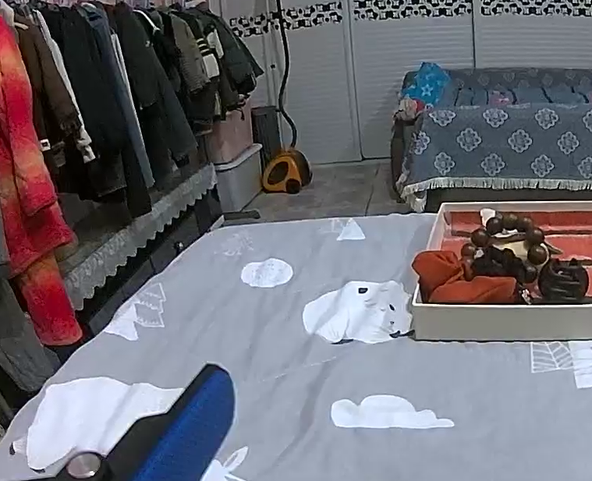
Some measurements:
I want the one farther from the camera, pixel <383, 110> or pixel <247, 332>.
Pixel <383, 110>
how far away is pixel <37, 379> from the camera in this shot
3.8 ft
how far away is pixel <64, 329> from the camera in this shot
4.3 ft
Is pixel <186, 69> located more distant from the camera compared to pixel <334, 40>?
No
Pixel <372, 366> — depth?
1.2 ft
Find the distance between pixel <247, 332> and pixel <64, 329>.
3.7 ft
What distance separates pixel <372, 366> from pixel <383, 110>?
11.1 ft
